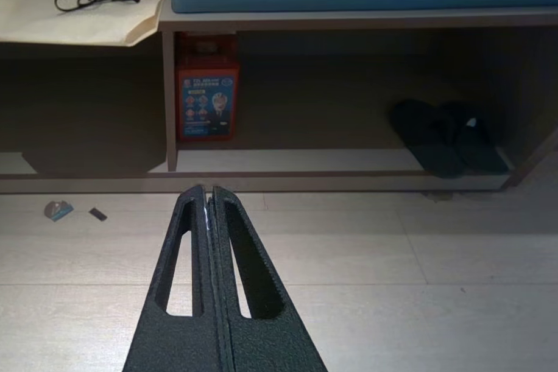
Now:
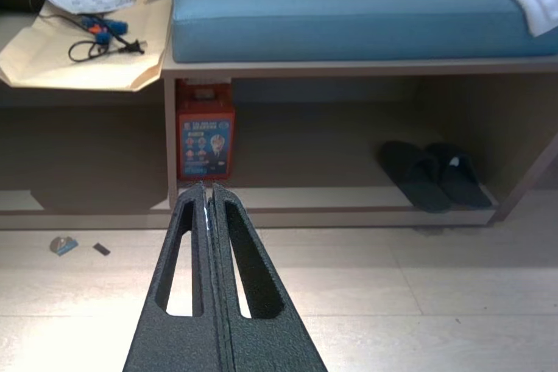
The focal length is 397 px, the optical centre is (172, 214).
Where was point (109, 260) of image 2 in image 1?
[106, 226]
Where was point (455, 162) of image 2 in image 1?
[472, 123]
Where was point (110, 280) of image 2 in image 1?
[107, 248]
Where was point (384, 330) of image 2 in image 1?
[387, 299]
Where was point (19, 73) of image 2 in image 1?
[0, 25]
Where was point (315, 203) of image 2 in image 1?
[322, 166]
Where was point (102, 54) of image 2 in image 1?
[93, 2]
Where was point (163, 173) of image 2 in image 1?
[161, 134]
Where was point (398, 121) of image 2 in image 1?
[413, 76]
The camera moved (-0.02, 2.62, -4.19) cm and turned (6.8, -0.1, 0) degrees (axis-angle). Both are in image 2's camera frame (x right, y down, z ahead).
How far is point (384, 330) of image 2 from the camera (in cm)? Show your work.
Same point in image 1: (387, 299)
Lens distortion: small
Without the rotation = (387, 299) rotated by (-6.8, 0.1, 0) degrees = (395, 350)
Disparity in y = 350 - 330 = 20 px
Pixels from centre = 350 - 214 = 136 px
Depth = (focal length * move down - pixels from centre * move ahead) / disparity = (397 * 2.62 - 136 * (-4.19)) / 20 = (1040.14 - (-569.84)) / 20 = 1609.98 / 20 = 80.5 cm
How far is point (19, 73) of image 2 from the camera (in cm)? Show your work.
Same point in image 1: (0, 25)
Lens distortion: small
Without the rotation = (0, 25) rotated by (-6.8, 0.1, 0) degrees = (9, 80)
Disparity in x = 9 - 19 = -10 px
Pixels from centre = 9 - 172 = -163 px
Depth = (focal length * move right - pixels from centre * move ahead) / disparity = (397 * (-0.02) - (-163) * (-4.19)) / (-10) = (-7.94 - 682.97) / (-10) = -690.91 / (-10) = 69.1 cm
